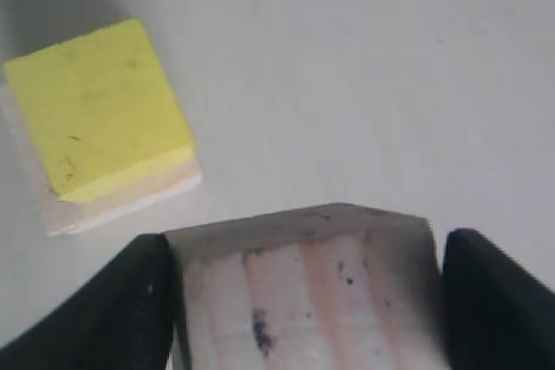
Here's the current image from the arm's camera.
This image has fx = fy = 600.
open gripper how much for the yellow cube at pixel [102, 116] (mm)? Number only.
58
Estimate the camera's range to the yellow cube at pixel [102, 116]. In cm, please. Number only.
25.2
